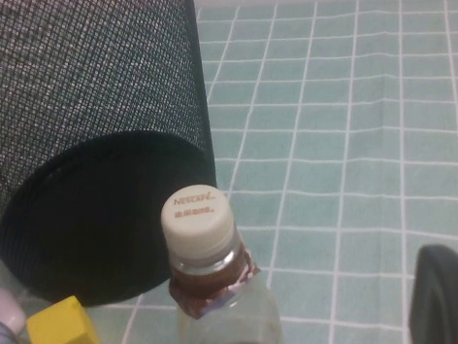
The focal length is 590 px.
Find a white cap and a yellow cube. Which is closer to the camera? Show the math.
White cap: at (196, 214), depth ≈ 30.8 cm
Yellow cube: at (62, 332), depth ≈ 41.9 cm
Comparison: 30.8 < 41.9
Answer: white cap
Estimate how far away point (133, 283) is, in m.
0.476
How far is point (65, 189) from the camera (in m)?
0.401
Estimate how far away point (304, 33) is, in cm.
75.3
